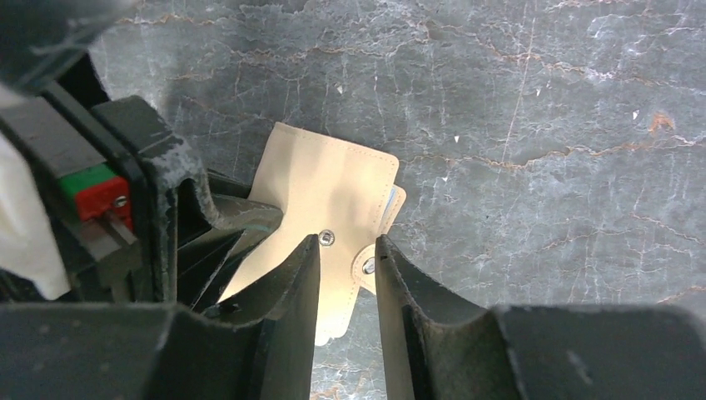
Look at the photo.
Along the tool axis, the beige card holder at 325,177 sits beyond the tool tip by 5 cm.
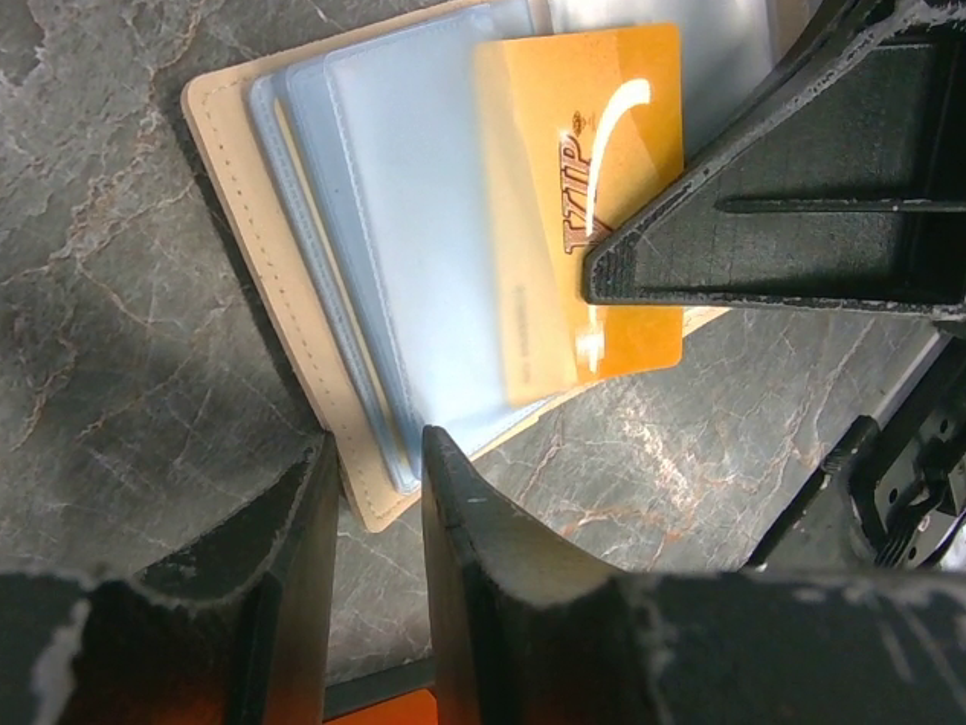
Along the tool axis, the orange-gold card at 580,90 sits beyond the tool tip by 6 cm.
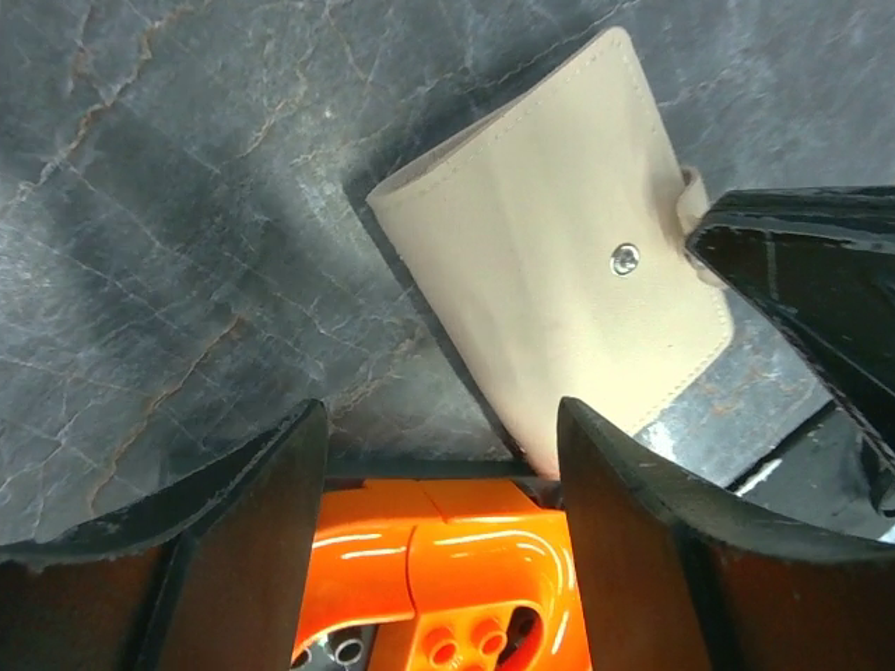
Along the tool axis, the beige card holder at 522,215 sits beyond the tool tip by 3 cm.
